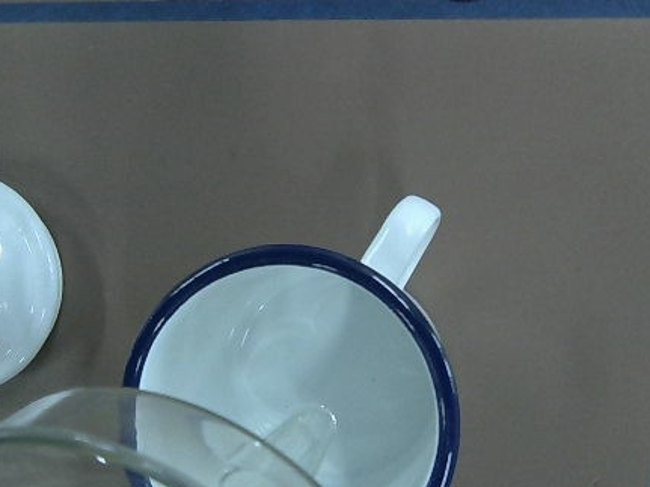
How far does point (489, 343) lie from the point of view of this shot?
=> 30.2 cm
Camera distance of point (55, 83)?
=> 34.7 cm
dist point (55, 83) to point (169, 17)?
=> 6.5 cm
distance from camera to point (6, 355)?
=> 33.4 cm
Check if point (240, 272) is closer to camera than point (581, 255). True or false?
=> True
